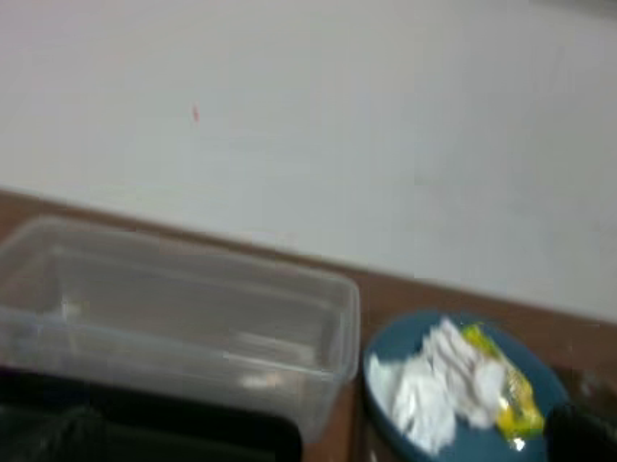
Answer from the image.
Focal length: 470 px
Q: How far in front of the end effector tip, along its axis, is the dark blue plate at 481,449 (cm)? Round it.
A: Roughly 24 cm.
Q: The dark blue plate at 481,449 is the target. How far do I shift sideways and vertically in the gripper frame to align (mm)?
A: Move 147 mm right and 278 mm down.
